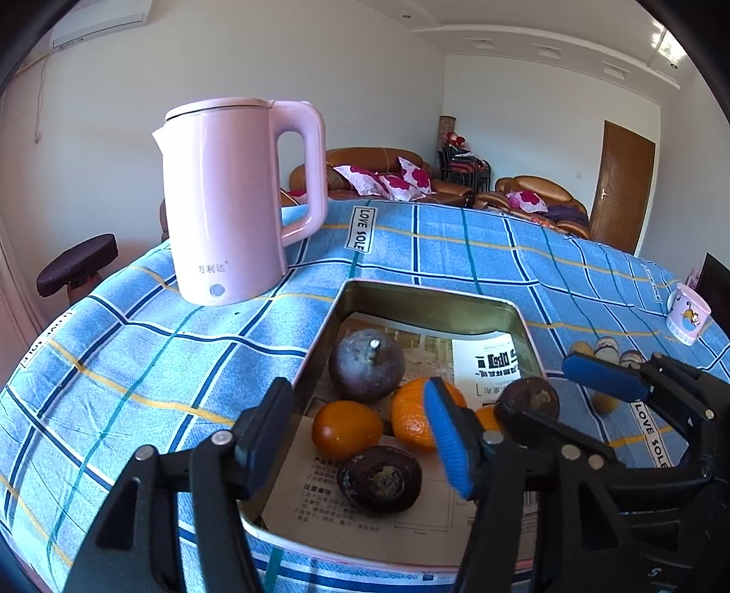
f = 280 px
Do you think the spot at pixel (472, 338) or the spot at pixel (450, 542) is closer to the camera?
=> The spot at pixel (450, 542)
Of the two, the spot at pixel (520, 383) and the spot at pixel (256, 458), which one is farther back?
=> The spot at pixel (520, 383)
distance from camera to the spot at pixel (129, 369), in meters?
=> 0.182 m
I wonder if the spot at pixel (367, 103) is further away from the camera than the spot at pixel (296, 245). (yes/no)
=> Yes
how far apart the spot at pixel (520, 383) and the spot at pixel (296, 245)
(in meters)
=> 0.338 m
